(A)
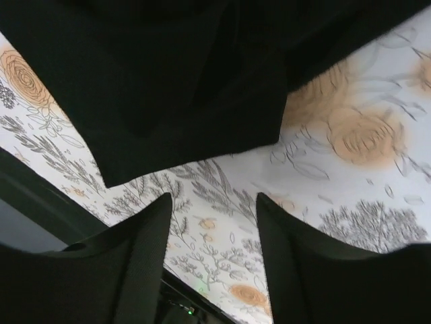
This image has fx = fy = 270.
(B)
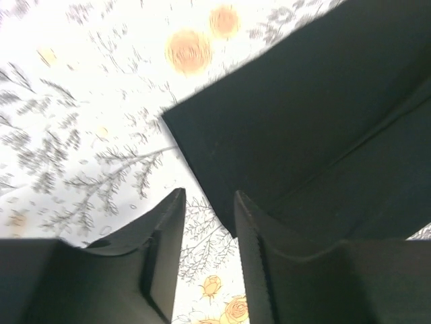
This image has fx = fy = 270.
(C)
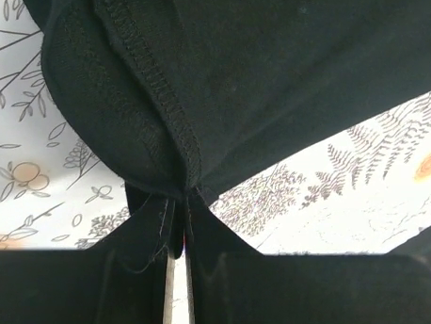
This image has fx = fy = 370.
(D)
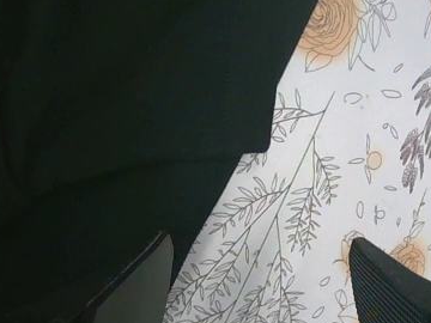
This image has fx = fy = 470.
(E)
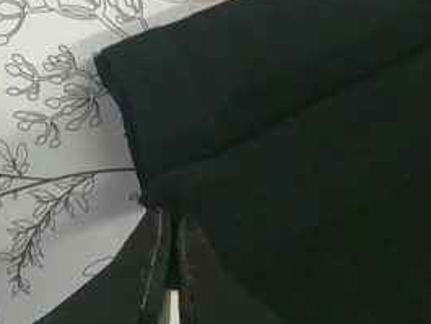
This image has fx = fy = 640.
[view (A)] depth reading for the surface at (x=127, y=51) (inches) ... 4.8
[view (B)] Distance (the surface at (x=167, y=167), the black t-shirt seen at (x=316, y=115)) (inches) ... 5.7
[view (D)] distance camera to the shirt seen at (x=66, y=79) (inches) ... 6.0
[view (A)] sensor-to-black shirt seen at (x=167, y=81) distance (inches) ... 4.9
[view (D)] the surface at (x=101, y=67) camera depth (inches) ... 6.2
